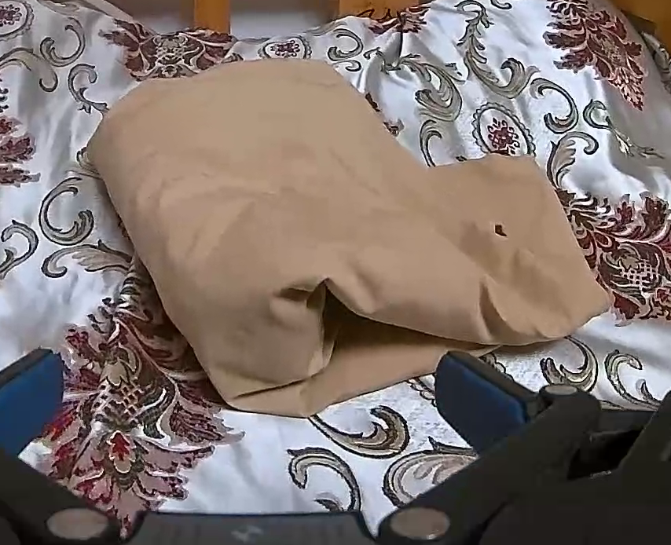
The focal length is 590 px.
Relative to the camera, the point at (x=56, y=264) sits at a depth of 367 mm.
From where the picture was taken, the point at (x=31, y=335) is about 306 mm away.
The range from the camera to the point at (x=13, y=409) is 104 mm.
The point at (x=127, y=74) has a depth from the camera of 559 mm.
When the point at (x=533, y=180) and the point at (x=465, y=496) are compared by distance to the camera, the closer is the point at (x=465, y=496).
The point at (x=13, y=98) lies at roughly 452 mm from the camera.
